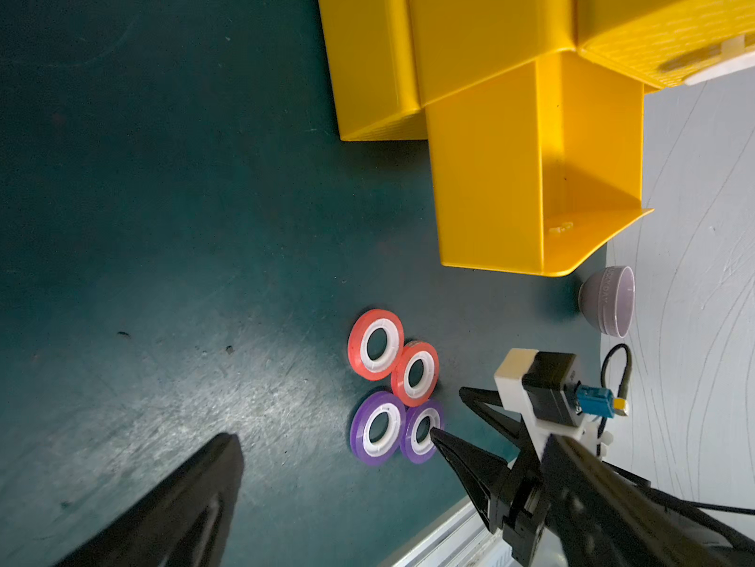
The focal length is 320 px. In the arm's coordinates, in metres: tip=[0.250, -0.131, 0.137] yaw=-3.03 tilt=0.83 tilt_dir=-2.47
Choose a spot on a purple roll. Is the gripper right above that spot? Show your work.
Purple roll: at (381, 402)
Where the gripper would land: (250, 356)
Offset right in the picture ≈ 0.096 m
Offset up in the picture ≈ -0.053 m
Picture right, in the arm's axes = (cos(yaw), sin(yaw)) = (cos(-3.03), sin(-3.03)) = (-0.994, -0.111)
Picture up, in the arm's axes = (-sin(yaw), cos(yaw)) = (0.111, -0.994)
Move = offset right × picture right + offset up × picture up = 0.096 × (-0.994, -0.111) + (-0.053) × (0.111, -0.994) = (-0.101, 0.042) m
Target = tip + move = (0.250, -0.131) + (-0.101, 0.042) = (0.149, -0.089) m
Distance to move = √((-0.101)² + 0.042²) = 0.109 m
Lined up (within 0.02 m)? 0.109 ≥ 0.02, so no
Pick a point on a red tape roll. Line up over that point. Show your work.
Red tape roll: at (375, 320)
Where the gripper would land: (250, 356)
Offset right in the picture ≈ 0.089 m
Offset up in the picture ≈ 0.009 m
Picture right, in the arm's axes = (cos(yaw), sin(yaw)) = (cos(-3.03), sin(-3.03)) = (-0.994, -0.111)
Picture up, in the arm's axes = (-sin(yaw), cos(yaw)) = (0.111, -0.994)
Move = offset right × picture right + offset up × picture up = 0.089 × (-0.994, -0.111) + 0.009 × (0.111, -0.994) = (-0.087, -0.019) m
Target = tip + move = (0.250, -0.131) + (-0.087, -0.019) = (0.163, -0.150) m
Distance to move = √((-0.087)² + (-0.019)²) = 0.089 m
Lined up to begin with (within 0.02 m)? 0.089 ≥ 0.02, so no
